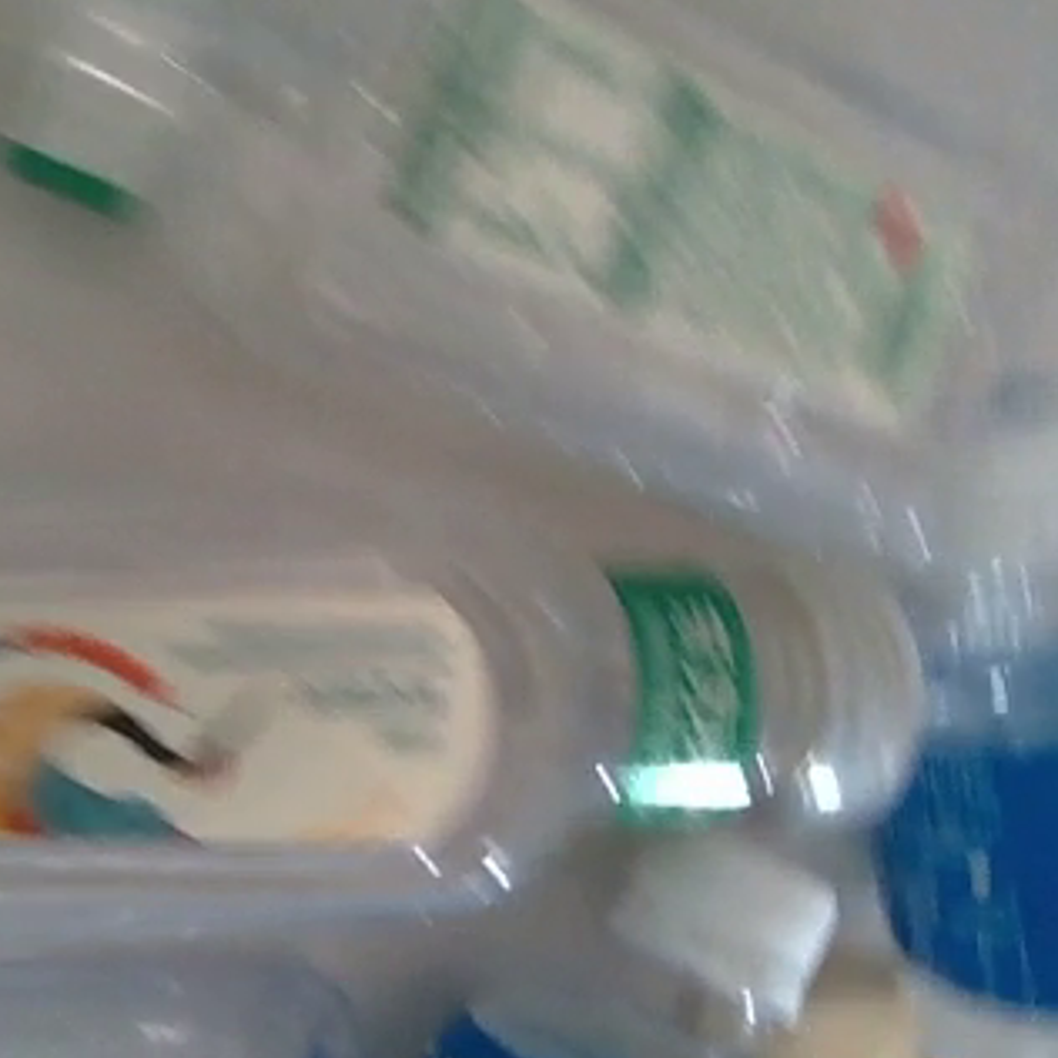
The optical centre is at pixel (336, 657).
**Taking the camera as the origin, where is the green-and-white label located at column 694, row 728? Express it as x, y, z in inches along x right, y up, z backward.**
(1.8, -0.4, -6.8)

